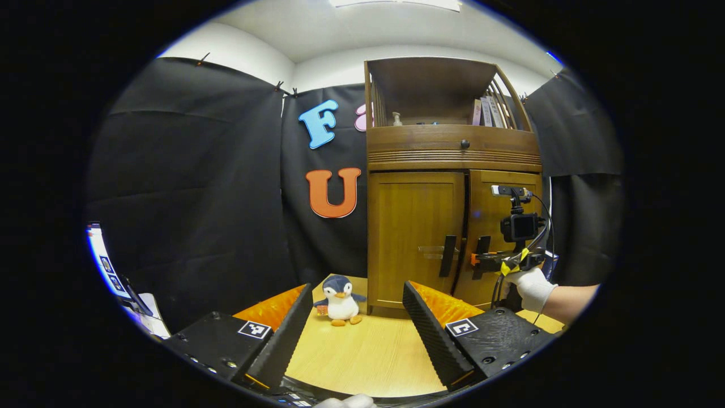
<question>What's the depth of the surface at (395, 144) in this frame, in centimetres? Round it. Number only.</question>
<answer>46</answer>
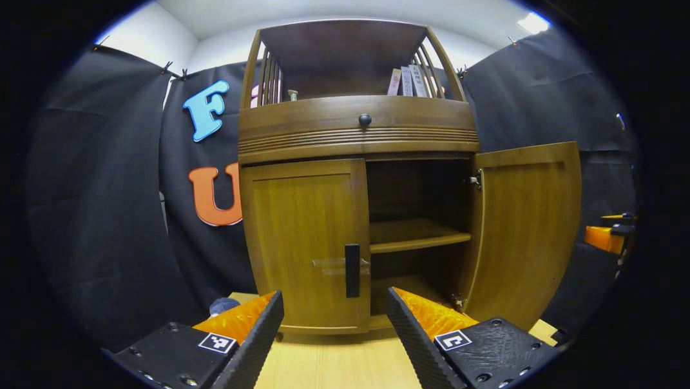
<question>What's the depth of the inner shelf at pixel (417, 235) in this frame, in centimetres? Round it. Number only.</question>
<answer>47</answer>
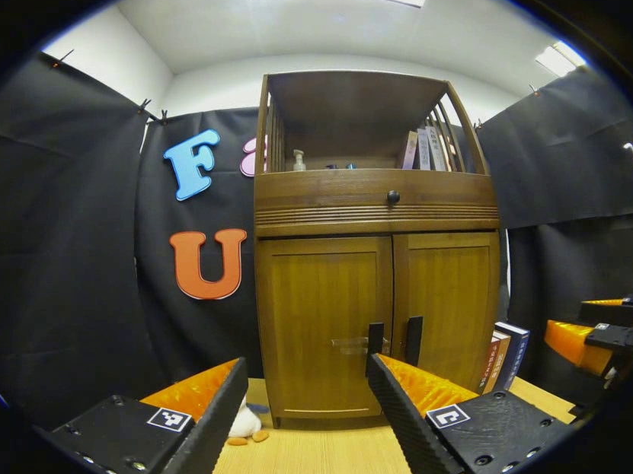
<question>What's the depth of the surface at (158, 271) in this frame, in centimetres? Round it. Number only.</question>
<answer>78</answer>
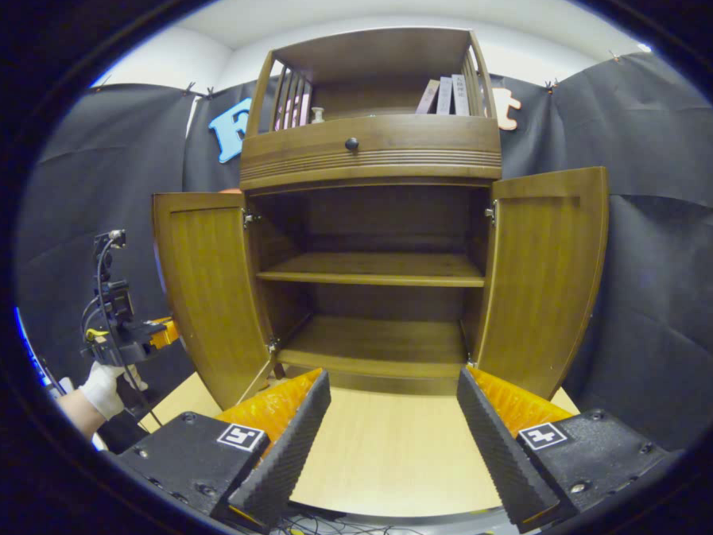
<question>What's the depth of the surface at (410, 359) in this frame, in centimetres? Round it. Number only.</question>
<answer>61</answer>
